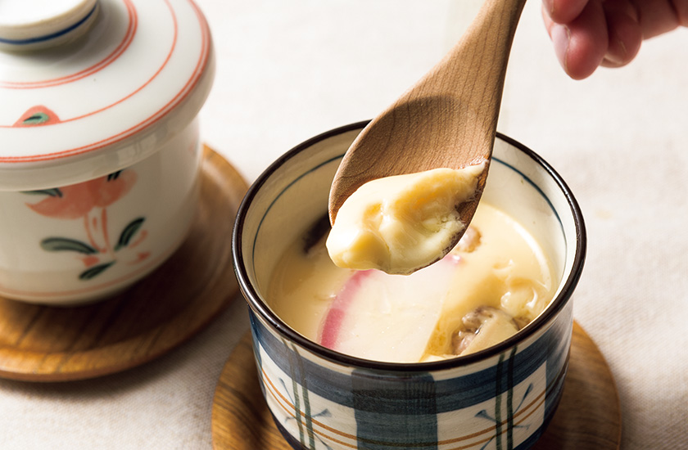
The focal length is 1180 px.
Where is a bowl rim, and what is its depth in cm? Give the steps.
Location: (401, 366)
Opposite edges: (234, 267), (578, 277)
Apparent size = √((578 − 234)² + (277 − 267)²) = 344 px
Actual size ≈ 7.6 cm
Distance from the camera = focal length × actual size / apparent size = 1180 × 7.6 / 344 = 26.1 cm
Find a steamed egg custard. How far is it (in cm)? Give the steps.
Location: (419, 297)
Opposite edges: (274, 309), (552, 282)
Apparent size = √((552 − 274)² + (309 − 282)²) = 279 px
Actual size ≈ 7.2 cm
Distance from the camera = focal length × actual size / apparent size = 1180 × 7.2 / 279 = 30.5 cm
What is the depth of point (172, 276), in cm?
35.6
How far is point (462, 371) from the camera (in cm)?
25.1
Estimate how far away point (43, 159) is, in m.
0.300
